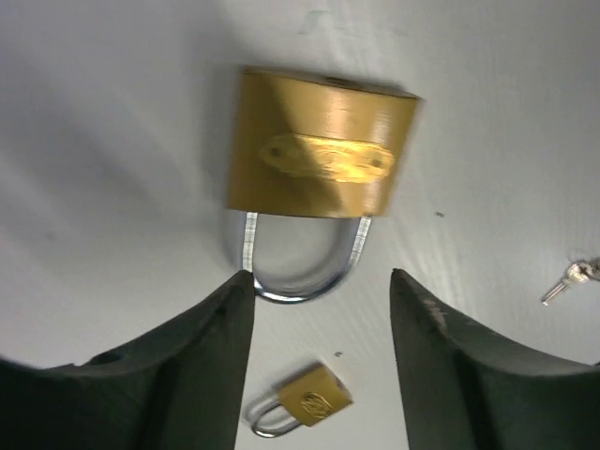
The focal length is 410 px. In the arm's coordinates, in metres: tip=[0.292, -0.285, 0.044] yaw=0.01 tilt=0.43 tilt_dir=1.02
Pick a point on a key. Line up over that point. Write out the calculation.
Key: at (576, 277)
Where the gripper would land: (303, 229)
Gap right in the image ~ 0.167 m
Gap up in the image ~ -0.060 m
Image right, in the arm's axes = (cos(yaw), sin(yaw)) = (cos(0.01), sin(0.01)) = (1.000, 0.010)
Image up, in the arm's axes = (-sin(yaw), cos(yaw)) = (-0.010, 1.000)
Move = gap right * image right + gap up * image up = 0.167 * (1.000, 0.010) + (-0.060) * (-0.010, 1.000) = (0.168, -0.058) m
Target = tip + move = (0.292, -0.285) + (0.168, -0.058) = (0.460, -0.343) m
Distance to move = sqrt(0.168**2 + (-0.058)**2) = 0.178 m
Lined up to begin with (within 0.02 m)? 0.178 >= 0.02, so no
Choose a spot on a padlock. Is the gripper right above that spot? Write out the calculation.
Padlock: at (313, 397)
Where the gripper would land: (303, 229)
Gap right in the image ~ 0.001 m
Gap up in the image ~ -0.108 m
Image right, in the arm's axes = (cos(yaw), sin(yaw)) = (cos(0.01), sin(0.01)) = (1.000, 0.010)
Image up, in the arm's axes = (-sin(yaw), cos(yaw)) = (-0.010, 1.000)
Move = gap right * image right + gap up * image up = 0.001 * (1.000, 0.010) + (-0.108) * (-0.010, 1.000) = (0.002, -0.108) m
Target = tip + move = (0.292, -0.285) + (0.002, -0.108) = (0.294, -0.393) m
Distance to move = sqrt(0.002**2 + (-0.108)**2) = 0.108 m
Lined up (within 0.02 m)? 0.108 >= 0.02, so no
